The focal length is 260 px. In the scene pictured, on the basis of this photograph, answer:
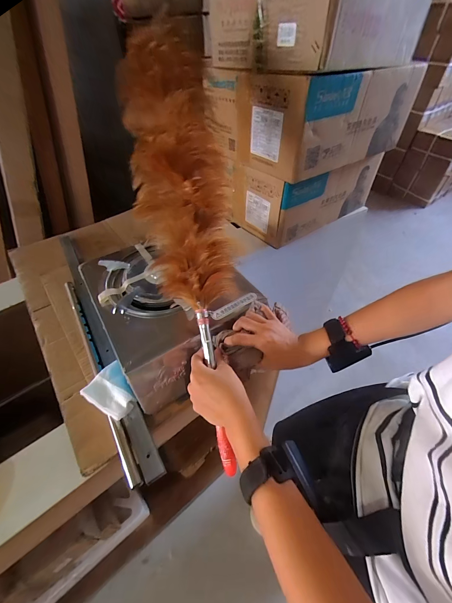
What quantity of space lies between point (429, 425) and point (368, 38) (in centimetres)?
69.2

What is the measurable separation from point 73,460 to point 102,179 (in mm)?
1574

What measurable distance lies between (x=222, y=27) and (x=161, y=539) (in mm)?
1582

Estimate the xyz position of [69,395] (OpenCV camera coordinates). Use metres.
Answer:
(-0.286, 0.170, 0.476)

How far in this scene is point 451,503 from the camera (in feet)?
0.58

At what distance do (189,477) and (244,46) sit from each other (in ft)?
4.31

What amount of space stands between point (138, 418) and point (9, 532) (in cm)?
20.9

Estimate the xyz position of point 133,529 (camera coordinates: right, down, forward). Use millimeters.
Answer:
(-320, 785, 904)

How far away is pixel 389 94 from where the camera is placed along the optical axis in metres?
0.66

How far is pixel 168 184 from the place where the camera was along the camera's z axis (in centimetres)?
42.5

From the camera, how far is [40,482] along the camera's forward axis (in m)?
0.40

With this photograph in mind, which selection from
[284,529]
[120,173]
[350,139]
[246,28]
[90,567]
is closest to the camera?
[284,529]

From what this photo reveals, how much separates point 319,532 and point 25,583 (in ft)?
2.57

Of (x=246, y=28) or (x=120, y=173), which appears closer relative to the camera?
(x=246, y=28)

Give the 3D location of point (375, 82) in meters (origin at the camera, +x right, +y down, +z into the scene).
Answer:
(0.346, -0.508, 0.606)

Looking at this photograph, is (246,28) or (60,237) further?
(60,237)

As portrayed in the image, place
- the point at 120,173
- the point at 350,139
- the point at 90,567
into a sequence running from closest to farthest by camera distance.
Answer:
the point at 350,139 → the point at 90,567 → the point at 120,173

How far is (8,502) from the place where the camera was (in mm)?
386

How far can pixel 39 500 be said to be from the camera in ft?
1.26

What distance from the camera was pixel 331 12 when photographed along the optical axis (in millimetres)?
427

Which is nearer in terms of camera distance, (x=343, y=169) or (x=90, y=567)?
(x=343, y=169)

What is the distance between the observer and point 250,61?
1.879 ft

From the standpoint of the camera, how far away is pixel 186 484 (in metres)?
1.04
